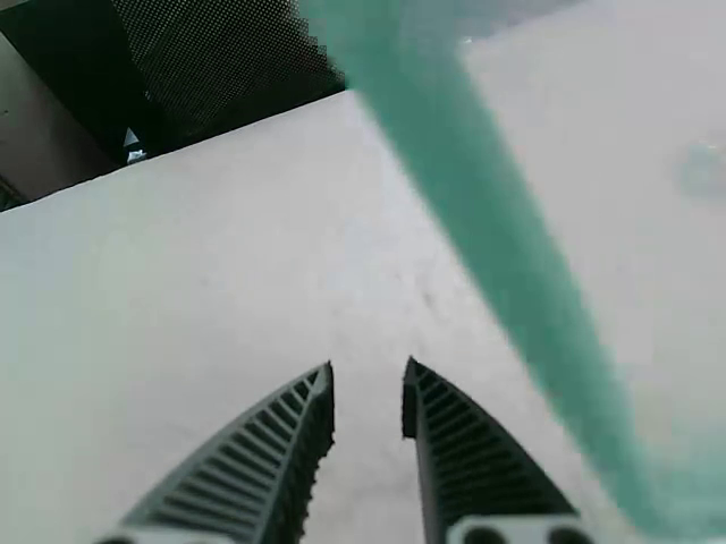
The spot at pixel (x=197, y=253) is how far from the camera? 338 mm
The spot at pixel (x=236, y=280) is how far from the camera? 311 mm
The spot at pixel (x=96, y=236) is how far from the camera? 387 mm
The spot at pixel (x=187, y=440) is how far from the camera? 243 mm
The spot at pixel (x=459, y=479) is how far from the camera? 90 mm
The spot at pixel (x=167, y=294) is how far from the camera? 319 mm
